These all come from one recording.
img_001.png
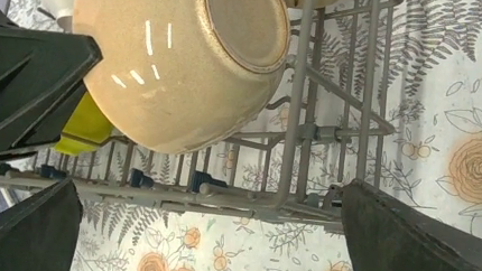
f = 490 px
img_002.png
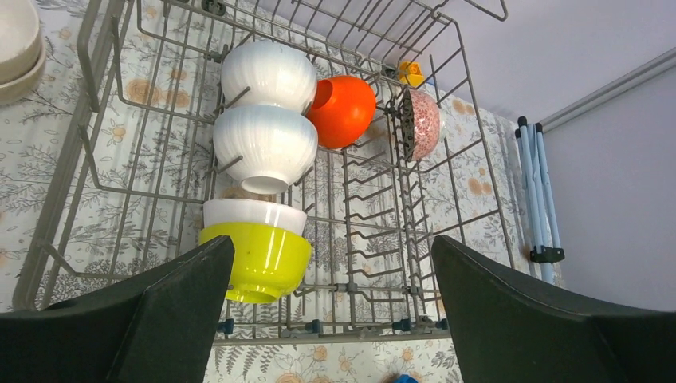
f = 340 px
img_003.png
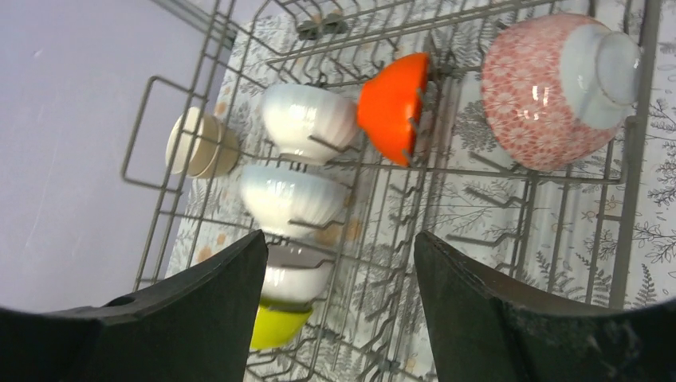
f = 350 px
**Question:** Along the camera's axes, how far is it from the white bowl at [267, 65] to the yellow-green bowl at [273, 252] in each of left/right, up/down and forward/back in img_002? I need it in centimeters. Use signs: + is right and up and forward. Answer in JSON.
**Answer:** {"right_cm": 2.2, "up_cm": -19.3, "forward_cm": -7.3}

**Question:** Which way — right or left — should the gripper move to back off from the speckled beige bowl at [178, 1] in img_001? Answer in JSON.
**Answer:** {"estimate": "right"}

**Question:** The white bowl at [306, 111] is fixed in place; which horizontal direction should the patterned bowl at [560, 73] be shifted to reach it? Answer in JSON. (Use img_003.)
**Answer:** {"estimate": "left"}

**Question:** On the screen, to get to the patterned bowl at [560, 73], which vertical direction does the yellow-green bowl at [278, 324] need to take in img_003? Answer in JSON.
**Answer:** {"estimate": "up"}

